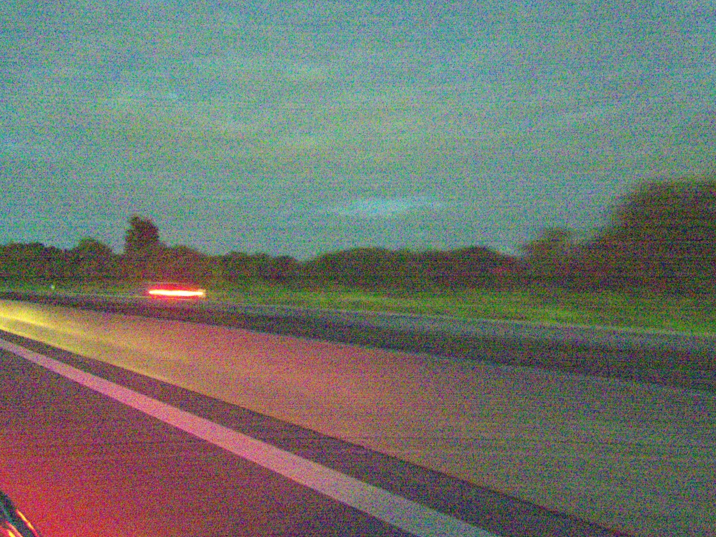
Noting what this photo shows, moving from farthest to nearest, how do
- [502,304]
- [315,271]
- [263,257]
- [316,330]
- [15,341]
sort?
[263,257], [315,271], [502,304], [15,341], [316,330]

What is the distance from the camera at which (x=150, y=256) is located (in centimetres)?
6463

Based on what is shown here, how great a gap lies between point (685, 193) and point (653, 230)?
2.48m

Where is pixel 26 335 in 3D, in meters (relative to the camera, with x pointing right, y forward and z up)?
(-8.13, 11.81, -1.59)

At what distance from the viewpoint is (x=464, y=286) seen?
30869 mm

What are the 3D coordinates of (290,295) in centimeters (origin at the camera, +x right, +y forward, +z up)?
(-590, 4168, -230)

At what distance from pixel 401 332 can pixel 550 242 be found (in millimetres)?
21465

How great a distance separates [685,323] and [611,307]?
14.7 ft

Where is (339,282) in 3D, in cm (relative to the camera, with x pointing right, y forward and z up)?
(-151, 3880, -111)

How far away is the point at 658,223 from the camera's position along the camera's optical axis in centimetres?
2294

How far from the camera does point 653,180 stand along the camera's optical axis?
953 inches

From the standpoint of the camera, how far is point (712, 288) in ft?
69.8

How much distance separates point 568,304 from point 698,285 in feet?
19.7

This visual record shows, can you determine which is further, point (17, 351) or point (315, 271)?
point (315, 271)

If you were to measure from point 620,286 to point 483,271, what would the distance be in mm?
8029

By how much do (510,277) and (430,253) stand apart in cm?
657

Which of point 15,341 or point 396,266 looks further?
point 396,266

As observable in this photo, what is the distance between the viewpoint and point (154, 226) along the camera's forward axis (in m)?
68.7

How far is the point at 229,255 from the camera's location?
52.7 m

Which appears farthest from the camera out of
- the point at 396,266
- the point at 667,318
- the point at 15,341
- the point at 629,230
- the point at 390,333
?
the point at 396,266

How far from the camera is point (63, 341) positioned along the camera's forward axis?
1005 cm

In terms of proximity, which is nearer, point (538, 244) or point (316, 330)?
point (316, 330)

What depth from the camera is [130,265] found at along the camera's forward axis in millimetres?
66256
